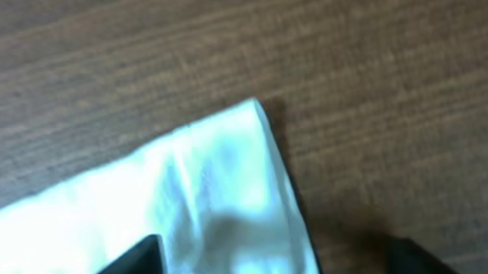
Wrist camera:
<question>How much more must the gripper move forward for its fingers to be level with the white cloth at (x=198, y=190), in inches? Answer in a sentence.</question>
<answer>Along the tool axis, the white cloth at (x=198, y=190) sits beyond the tool tip by 0.8 inches.</answer>
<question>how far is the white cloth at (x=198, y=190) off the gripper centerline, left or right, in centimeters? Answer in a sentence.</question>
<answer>The sideways correction needed to align the end effector with the white cloth at (x=198, y=190) is 2.5 centimeters to the left.</answer>
